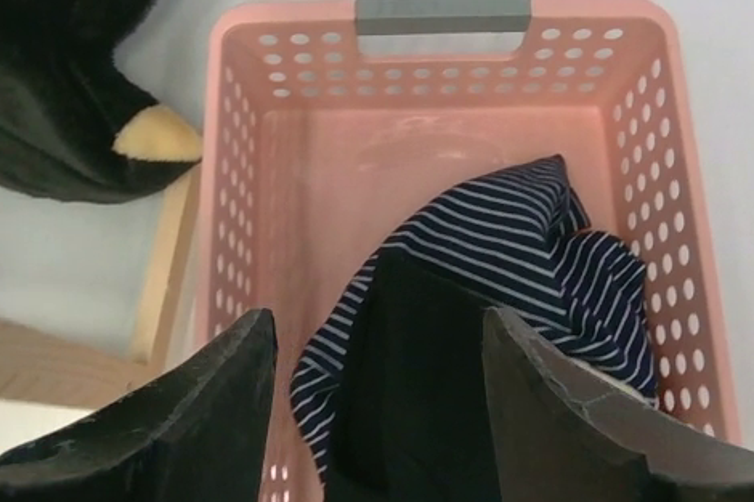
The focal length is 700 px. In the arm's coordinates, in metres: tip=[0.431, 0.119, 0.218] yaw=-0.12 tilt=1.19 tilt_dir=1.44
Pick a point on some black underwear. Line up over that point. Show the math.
Black underwear: at (430, 401)
Going straight down, the gripper lands at: (375, 383)
Offset right in the picture ≈ 0.020 m
Offset up in the picture ≈ -0.008 m
Picture right, in the arm's axes = (cos(yaw), sin(yaw)) = (cos(-0.12), sin(-0.12)) = (0.993, -0.120)
Picture up, in the arm's axes = (-sin(yaw), cos(yaw)) = (0.120, 0.993)
Move = offset right * picture right + offset up * picture up = 0.020 * (0.993, -0.120) + (-0.008) * (0.120, 0.993) = (0.019, -0.010) m
Goal = tip + move = (0.431, 0.119) + (0.019, -0.010) = (0.450, 0.109) m
Length of the move = sqrt(0.019^2 + (-0.010)^2) = 0.021 m
Lined up to begin with (within 0.02 m)? 0.021 >= 0.02, so no
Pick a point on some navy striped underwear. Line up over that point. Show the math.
Navy striped underwear: at (583, 249)
Going straight down, the gripper lands at: (375, 383)
Offset right in the picture ≈ 0.099 m
Offset up in the picture ≈ 0.068 m
Picture right, in the arm's axes = (cos(yaw), sin(yaw)) = (cos(-0.12), sin(-0.12)) = (0.993, -0.120)
Picture up, in the arm's axes = (-sin(yaw), cos(yaw)) = (0.120, 0.993)
Move = offset right * picture right + offset up * picture up = 0.099 * (0.993, -0.120) + 0.068 * (0.120, 0.993) = (0.106, 0.056) m
Goal = tip + move = (0.431, 0.119) + (0.106, 0.056) = (0.537, 0.175) m
Length of the move = sqrt(0.106^2 + 0.056^2) = 0.120 m
Lined up to begin with (within 0.02 m)? 0.120 >= 0.02, so no
